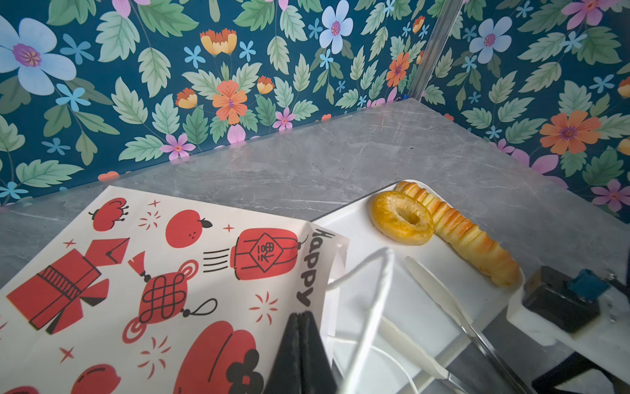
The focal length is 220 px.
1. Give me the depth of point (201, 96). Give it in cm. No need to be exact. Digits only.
42
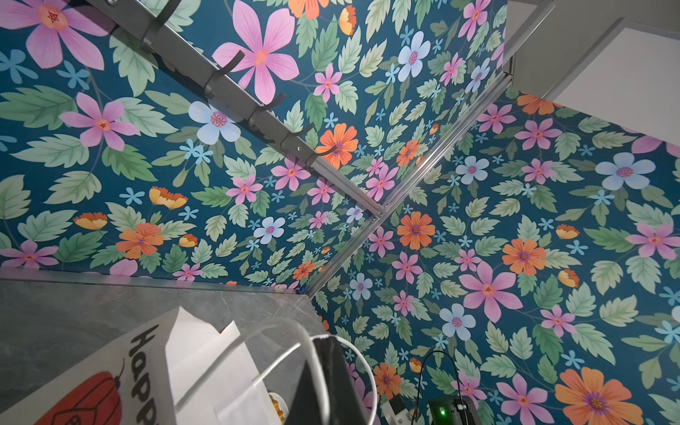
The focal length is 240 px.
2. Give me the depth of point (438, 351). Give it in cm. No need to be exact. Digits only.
66
